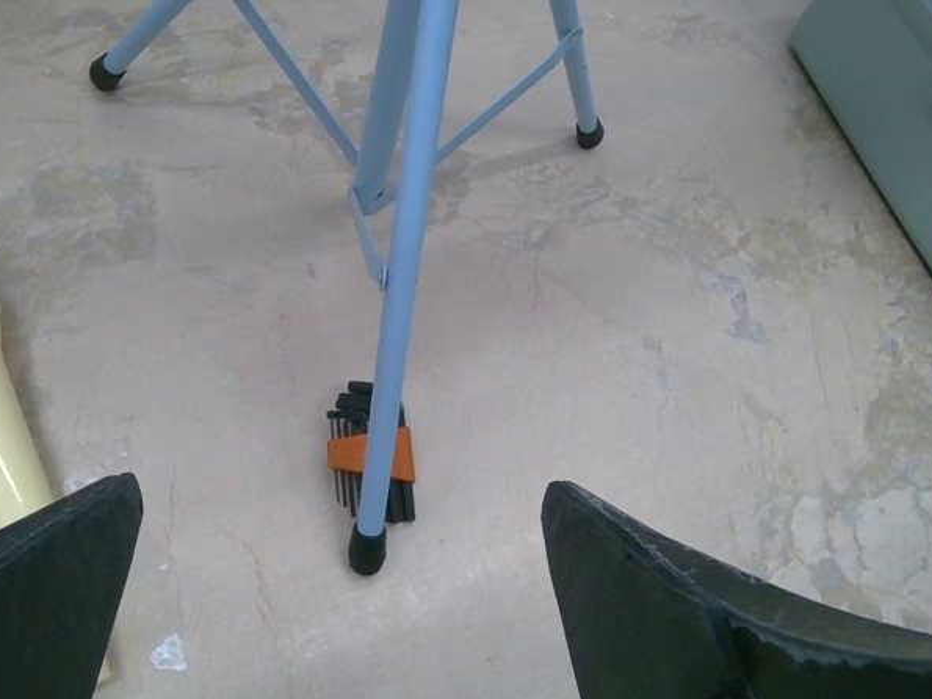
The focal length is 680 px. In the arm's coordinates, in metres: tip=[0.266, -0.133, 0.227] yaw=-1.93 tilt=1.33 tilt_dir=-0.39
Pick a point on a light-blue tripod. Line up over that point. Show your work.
Light-blue tripod: pixel (422, 61)
Where the gripper would land: (296, 628)
Gap right in the image ≈ 0.026 m
Gap up in the image ≈ 0.167 m
Image right, in the arm's axes = (cos(yaw), sin(yaw)) = (cos(-1.93), sin(-1.93)) = (-0.352, -0.936)
Image up, in the arm's axes = (-sin(yaw), cos(yaw)) = (0.936, -0.352)
Move = gap right * image right + gap up * image up = 0.026 * (-0.352, -0.936) + 0.167 * (0.936, -0.352) = (0.147, -0.083) m
New position = tip + move = (0.266, -0.133) + (0.147, -0.083) = (0.413, -0.216) m
Length of the move = sqrt(0.147^2 + (-0.083)^2) = 0.169 m
Already lined up (within 0.02 m)? 0.169 >= 0.02, so no
